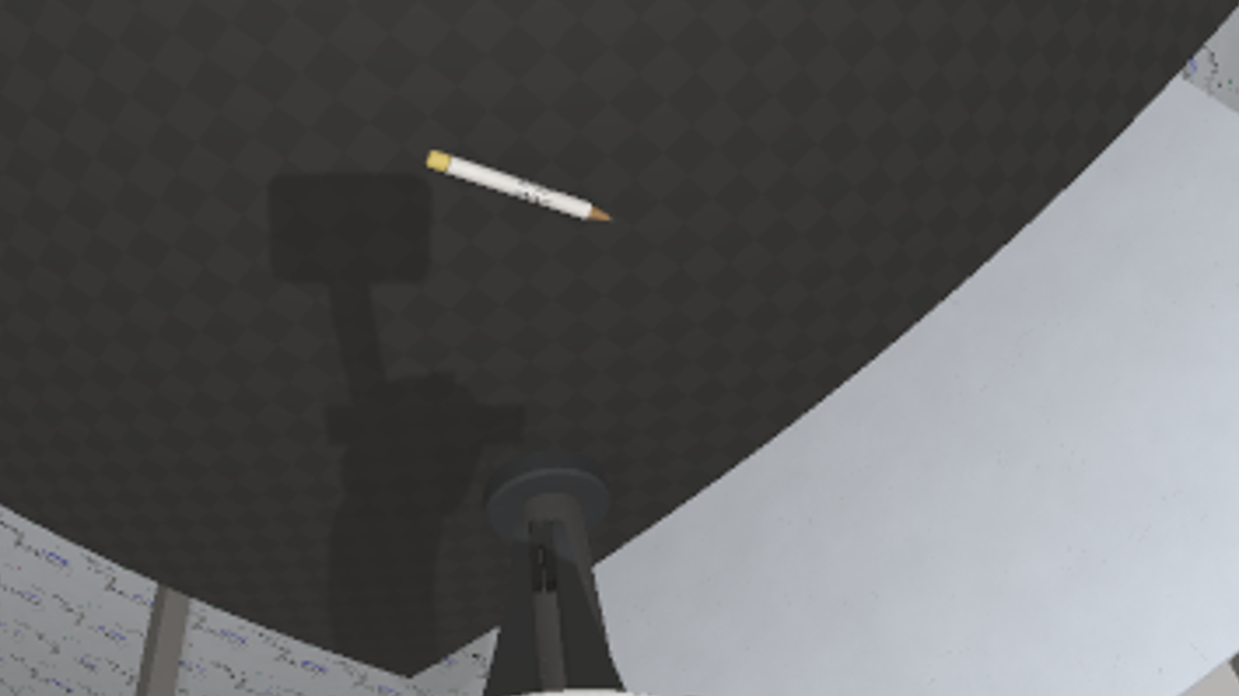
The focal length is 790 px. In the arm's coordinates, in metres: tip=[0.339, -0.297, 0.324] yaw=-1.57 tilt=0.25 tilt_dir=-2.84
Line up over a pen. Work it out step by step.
Pen: at (512, 187)
Going straight down, the gripper lands at: (471, 84)
Offset right in the image ≈ 0.020 m
Offset up in the image ≈ -0.054 m
Image right, in the arm's axes = (cos(yaw), sin(yaw)) = (cos(-1.57), sin(-1.57)) = (0.001, -1.000)
Image up, in the arm's axes = (-sin(yaw), cos(yaw)) = (1.000, 0.001)
Move = offset right × image right + offset up × image up = 0.020 × (0.001, -1.000) + (-0.054) × (1.000, 0.001) = (-0.054, -0.020) m
Target = tip + move = (0.339, -0.297) + (-0.054, -0.020) = (0.285, -0.317) m
Distance to move = √((-0.054)² + (-0.020)²) = 0.058 m
Already lined up (within 0.02 m)? 0.058 ≥ 0.02, so no
